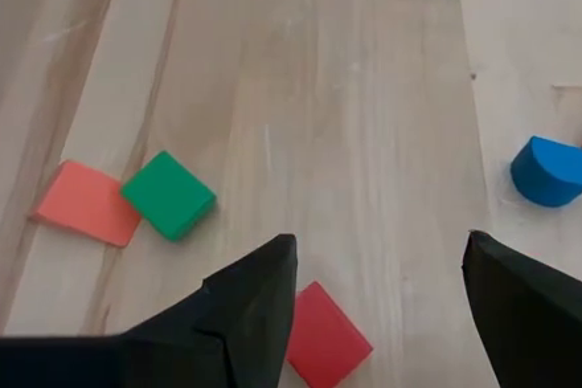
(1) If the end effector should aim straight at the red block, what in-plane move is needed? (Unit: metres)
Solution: 0.020 m to the left, 0.070 m down
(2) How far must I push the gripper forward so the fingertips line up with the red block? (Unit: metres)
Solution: ~0.048 m
